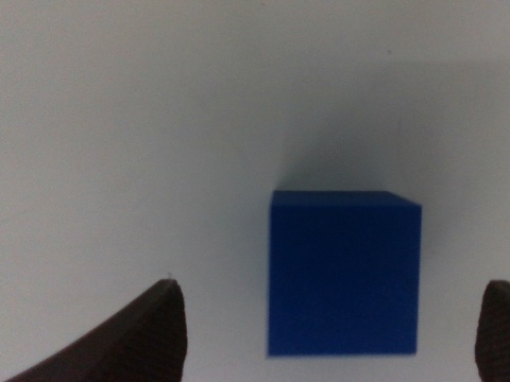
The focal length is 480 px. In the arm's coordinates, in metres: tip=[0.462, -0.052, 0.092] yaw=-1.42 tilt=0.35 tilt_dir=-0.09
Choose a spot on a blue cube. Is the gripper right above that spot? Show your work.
Blue cube: at (344, 272)
Where the gripper would land: (315, 294)
Error right in the picture: about 0.009 m
Error up in the picture: about 0.007 m
Picture right, in the arm's axes = (cos(yaw), sin(yaw)) = (cos(-1.42), sin(-1.42)) = (0.150, -0.989)
Picture up, in the arm's axes = (-sin(yaw), cos(yaw)) = (0.989, 0.150)
Move = error right * picture right + error up * picture up = 0.009 * (0.150, -0.989) + 0.007 * (0.989, 0.150) = (0.008, -0.008) m
New position = tip + move = (0.462, -0.052) + (0.008, -0.008) = (0.470, -0.060) m
Distance to move = sqrt(0.008^2 + (-0.008)^2) = 0.011 m
Lined up (within 0.02 m)? 0.011 < 0.02, so yes
